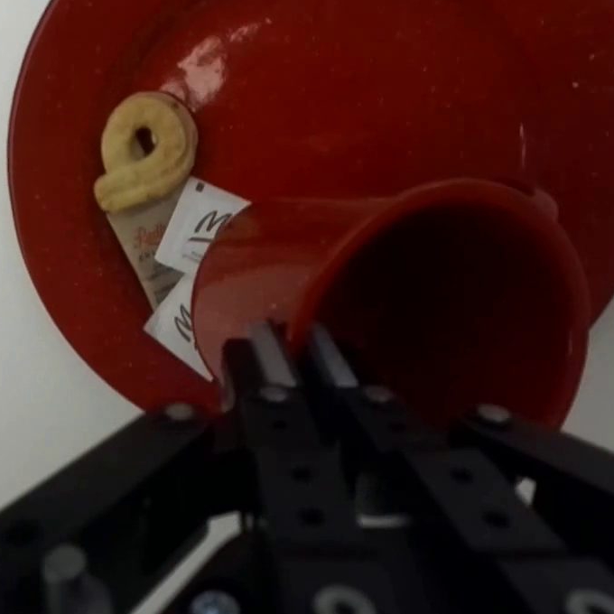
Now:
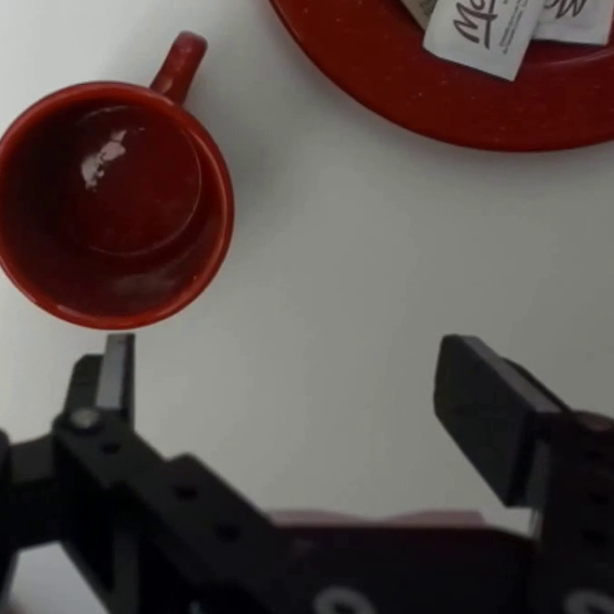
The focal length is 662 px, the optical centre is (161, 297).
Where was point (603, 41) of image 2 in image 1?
hidden
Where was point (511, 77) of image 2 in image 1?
[212, 373]
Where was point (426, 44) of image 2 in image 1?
[153, 319]
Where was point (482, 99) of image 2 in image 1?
[184, 381]
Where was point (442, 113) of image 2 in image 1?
[148, 379]
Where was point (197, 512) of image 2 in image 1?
on the gripper
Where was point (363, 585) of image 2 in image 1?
on the gripper
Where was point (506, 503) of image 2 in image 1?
on the gripper
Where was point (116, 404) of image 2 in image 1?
on the gripper
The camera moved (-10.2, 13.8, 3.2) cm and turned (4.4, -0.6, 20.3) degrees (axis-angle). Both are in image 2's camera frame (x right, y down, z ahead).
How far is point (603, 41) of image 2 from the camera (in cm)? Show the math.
In image 1: hidden, so can't triangulate
Depth ≈ 26.9 cm
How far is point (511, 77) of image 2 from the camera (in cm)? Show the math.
In image 1: (212, 373)
Lens distortion: small
Without the rotation = (212, 373) rotated by (-4.4, 0.6, -20.3) degrees = (252, 400)
Shift in y = 400 - 77 = 323 px
Pixels from centre = 400 - 297 = 103 px
Depth = (focal length · move down - pixels from centre · move ahead) / shift = (662 · 13.8 - 103 · 3.2) / 323 = (9135.6 - 329.6) / 323 = 8806 / 323 = 27.3 cm
